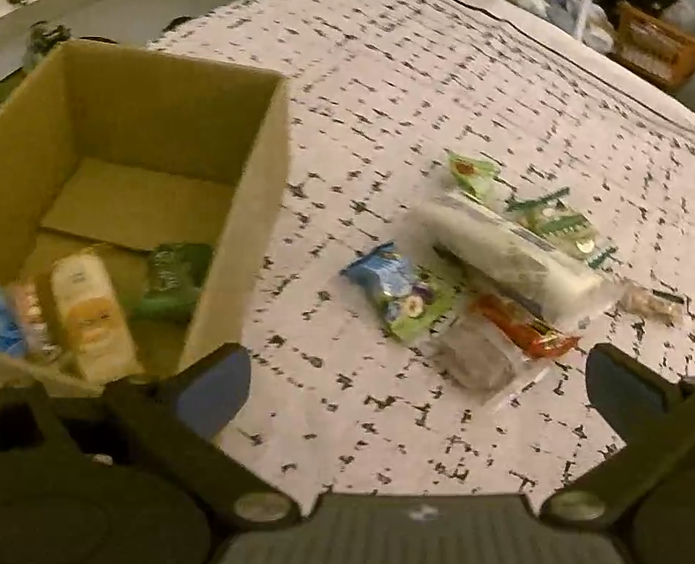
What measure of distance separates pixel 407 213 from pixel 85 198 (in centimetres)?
23.0

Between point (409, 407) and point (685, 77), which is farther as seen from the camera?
point (685, 77)

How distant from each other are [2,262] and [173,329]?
11.7 cm

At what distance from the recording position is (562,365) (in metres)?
0.321

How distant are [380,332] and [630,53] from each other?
0.607 metres

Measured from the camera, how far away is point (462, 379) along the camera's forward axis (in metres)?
0.301

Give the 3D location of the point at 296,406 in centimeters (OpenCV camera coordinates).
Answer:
(-2.8, 6.8, 28.9)

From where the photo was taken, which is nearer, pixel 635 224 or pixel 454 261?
pixel 454 261

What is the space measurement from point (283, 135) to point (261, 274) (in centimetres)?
8.8

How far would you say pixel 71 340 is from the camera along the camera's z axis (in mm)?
255

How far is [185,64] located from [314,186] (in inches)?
5.28

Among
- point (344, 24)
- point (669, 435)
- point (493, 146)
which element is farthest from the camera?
point (344, 24)

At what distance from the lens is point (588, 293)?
286 mm

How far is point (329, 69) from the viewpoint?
1.556ft

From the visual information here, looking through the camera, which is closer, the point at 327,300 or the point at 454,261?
the point at 327,300

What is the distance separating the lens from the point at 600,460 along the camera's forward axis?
28.2 cm

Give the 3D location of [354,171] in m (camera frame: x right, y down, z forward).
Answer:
(0.004, -0.084, 0.403)

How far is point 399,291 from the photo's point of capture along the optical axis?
327 millimetres

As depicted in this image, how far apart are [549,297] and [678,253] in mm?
212

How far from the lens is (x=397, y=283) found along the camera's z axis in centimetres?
32.8

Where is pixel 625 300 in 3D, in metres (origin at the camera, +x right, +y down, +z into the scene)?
(0.197, 0.017, 0.350)

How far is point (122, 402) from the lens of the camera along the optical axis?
0.288 ft

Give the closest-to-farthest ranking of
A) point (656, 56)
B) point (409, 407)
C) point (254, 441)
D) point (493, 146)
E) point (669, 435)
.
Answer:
point (669, 435), point (254, 441), point (409, 407), point (493, 146), point (656, 56)
